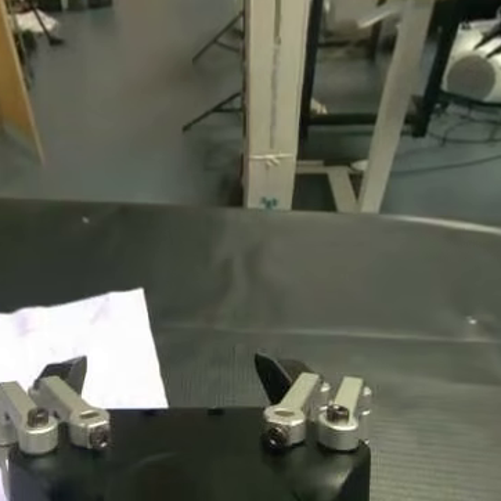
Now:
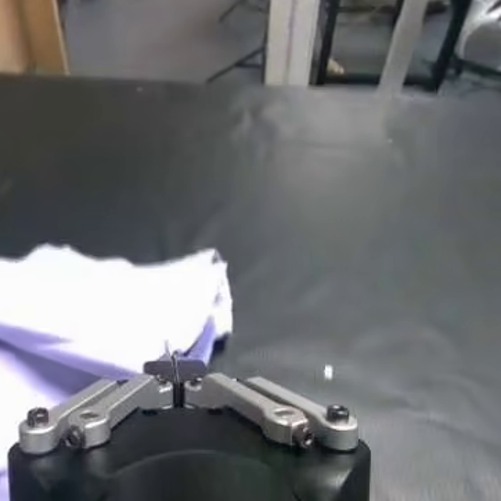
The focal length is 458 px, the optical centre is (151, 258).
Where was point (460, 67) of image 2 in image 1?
[446, 101]
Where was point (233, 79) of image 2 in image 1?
[212, 124]
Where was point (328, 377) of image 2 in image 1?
out of view
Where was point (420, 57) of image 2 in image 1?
[403, 91]
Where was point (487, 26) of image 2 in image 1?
[470, 58]
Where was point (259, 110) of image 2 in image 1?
[257, 259]
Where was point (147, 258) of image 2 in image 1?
out of view
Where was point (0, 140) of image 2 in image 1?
out of view
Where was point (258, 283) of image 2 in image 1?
out of view
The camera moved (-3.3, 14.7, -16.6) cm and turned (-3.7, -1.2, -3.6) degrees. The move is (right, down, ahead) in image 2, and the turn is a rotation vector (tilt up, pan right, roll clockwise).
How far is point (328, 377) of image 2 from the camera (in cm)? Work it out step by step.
In image 1: out of view, so can't triangulate
Depth by eye ≈ 26.9 cm
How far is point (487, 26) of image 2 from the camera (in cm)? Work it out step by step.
In image 1: (470, 58)
Lens distortion: too large to triangulate
Depth by eye ≈ 214.7 cm
